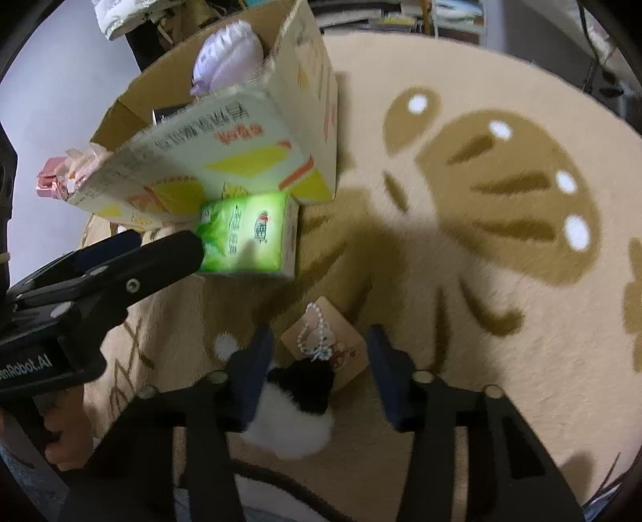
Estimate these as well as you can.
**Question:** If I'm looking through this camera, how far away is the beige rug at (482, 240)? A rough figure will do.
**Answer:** About 0.13 meters

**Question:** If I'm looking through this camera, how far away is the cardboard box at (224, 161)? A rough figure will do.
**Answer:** About 0.12 meters

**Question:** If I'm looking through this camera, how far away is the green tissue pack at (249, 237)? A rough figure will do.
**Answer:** About 0.15 meters

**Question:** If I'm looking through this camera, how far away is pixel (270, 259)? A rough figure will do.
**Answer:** About 0.14 meters

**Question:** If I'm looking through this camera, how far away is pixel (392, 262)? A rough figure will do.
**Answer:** About 0.15 meters

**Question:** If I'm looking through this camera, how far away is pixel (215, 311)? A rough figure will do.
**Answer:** About 0.18 meters

